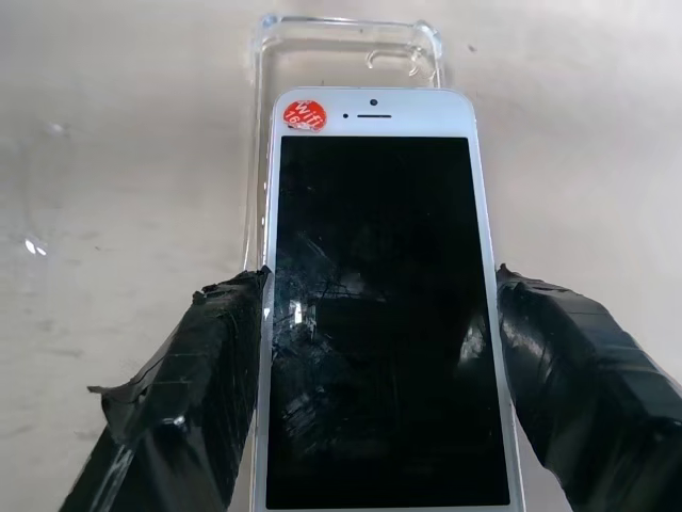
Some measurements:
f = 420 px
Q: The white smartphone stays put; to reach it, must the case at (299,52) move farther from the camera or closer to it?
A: Closer.
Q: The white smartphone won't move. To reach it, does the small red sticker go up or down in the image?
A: Down.
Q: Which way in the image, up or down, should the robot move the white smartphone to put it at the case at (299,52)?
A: Up.
